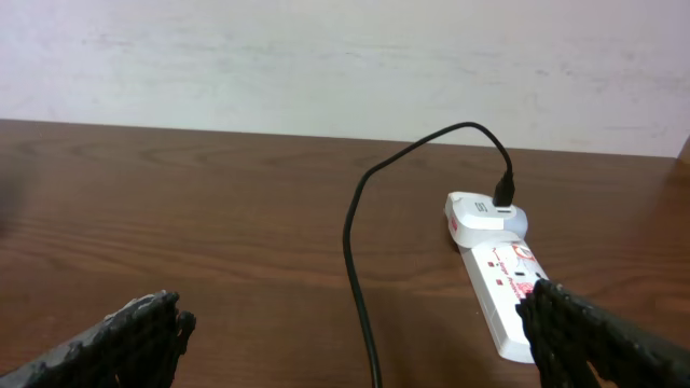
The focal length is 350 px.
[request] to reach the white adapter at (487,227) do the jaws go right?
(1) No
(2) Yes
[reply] 2
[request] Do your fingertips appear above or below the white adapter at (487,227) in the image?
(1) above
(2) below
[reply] 2
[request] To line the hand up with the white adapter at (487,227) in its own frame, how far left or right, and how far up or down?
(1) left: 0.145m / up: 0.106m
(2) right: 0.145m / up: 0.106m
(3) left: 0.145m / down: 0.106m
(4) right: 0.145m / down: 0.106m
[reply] 4
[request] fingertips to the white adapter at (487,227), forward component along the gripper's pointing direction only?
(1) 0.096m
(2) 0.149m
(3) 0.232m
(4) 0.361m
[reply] 3
